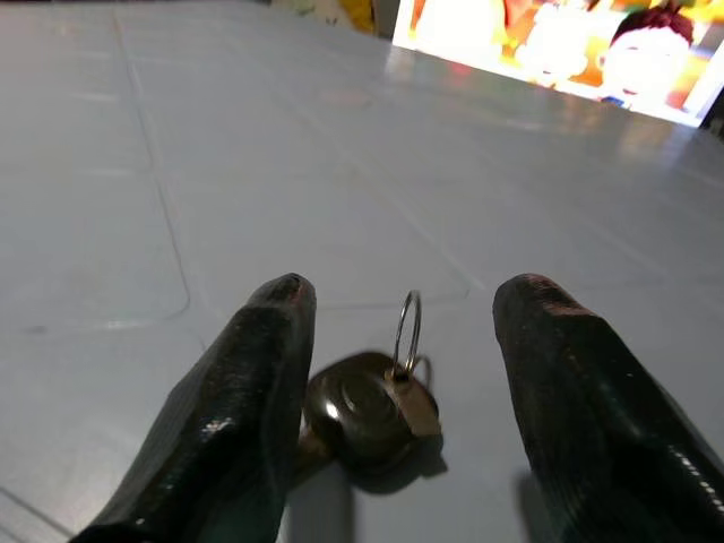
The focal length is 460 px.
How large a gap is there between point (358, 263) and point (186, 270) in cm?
6.8

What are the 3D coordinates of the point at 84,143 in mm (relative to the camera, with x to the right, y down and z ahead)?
(-145, -64, 241)

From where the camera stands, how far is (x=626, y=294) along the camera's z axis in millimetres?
214

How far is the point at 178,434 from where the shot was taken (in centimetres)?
5.8

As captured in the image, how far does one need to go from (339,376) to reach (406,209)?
13.5 cm

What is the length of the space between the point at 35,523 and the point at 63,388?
3.5 cm

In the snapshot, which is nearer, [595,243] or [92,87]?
[595,243]

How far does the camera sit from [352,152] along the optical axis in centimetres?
29.7

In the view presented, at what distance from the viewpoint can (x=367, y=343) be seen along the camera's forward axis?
0.15 metres

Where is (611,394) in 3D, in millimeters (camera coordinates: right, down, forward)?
(34, 17, 61)

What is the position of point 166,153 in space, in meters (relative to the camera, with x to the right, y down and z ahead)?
(-0.104, -0.060, 0.247)

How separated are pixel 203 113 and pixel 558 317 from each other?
29.2cm

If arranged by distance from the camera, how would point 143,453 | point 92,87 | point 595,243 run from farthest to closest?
point 92,87
point 595,243
point 143,453

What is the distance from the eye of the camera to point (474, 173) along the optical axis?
306 mm

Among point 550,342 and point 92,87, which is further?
point 92,87

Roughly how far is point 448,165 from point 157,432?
0.28 meters

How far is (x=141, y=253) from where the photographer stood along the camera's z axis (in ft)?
0.56

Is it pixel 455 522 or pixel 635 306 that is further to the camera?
pixel 635 306

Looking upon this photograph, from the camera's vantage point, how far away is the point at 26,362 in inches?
4.93

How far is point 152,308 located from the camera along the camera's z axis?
0.491 feet

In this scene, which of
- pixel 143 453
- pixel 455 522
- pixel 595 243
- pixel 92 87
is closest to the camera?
pixel 143 453

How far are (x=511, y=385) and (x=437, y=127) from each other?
31.7cm

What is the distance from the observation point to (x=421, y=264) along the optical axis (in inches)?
7.90
